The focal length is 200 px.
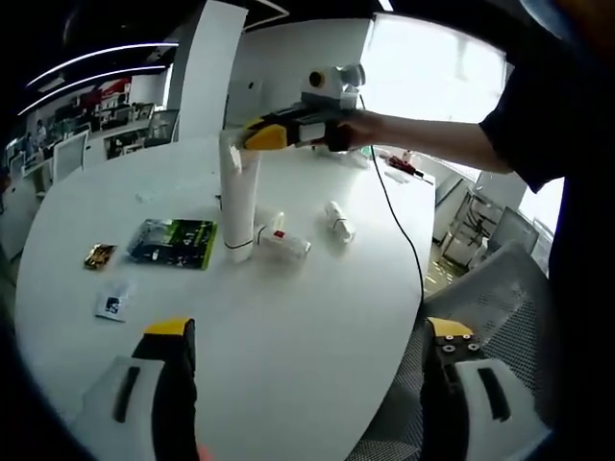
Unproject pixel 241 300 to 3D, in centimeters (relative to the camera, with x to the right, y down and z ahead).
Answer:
(-8.8, 8.8, 23.6)

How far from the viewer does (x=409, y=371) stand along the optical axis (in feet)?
0.623

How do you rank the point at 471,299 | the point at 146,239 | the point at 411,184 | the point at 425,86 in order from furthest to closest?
the point at 425,86
the point at 411,184
the point at 146,239
the point at 471,299

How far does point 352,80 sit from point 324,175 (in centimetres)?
50.7

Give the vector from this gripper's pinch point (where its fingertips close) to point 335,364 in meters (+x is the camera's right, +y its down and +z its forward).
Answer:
(0.030, 0.098, 0.065)

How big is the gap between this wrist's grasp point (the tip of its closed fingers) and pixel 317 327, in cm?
12.4

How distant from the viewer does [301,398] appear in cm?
15.0

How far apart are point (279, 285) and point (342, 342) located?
115 millimetres

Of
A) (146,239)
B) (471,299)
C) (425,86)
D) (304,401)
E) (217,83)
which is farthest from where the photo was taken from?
(217,83)

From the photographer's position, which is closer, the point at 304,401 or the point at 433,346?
the point at 433,346

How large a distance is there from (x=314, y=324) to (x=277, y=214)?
19.6 cm

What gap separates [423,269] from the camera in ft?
1.210

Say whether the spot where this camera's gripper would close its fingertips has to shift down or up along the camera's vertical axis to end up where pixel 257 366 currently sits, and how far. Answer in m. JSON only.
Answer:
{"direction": "down", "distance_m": 0.090}

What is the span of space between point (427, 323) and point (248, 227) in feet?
0.766

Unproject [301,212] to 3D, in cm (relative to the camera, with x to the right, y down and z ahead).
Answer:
(-2.3, -4.0, 44.7)

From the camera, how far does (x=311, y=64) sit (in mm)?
2112

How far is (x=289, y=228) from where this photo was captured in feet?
1.281

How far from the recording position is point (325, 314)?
0.246m

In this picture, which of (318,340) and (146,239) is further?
(146,239)

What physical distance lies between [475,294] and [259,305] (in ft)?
0.969

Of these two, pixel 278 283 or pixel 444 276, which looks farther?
pixel 444 276

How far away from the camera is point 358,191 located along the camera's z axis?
0.648 m

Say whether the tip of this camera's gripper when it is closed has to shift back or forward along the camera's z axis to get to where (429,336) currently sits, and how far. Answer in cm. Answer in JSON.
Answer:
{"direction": "back", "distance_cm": 3.8}

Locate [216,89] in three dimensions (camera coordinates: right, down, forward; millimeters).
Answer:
(-1328, -1976, 2099)

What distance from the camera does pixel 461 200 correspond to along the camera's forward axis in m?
1.821

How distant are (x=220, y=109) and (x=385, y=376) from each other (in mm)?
3238

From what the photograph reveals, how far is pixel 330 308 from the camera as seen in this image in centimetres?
25.5
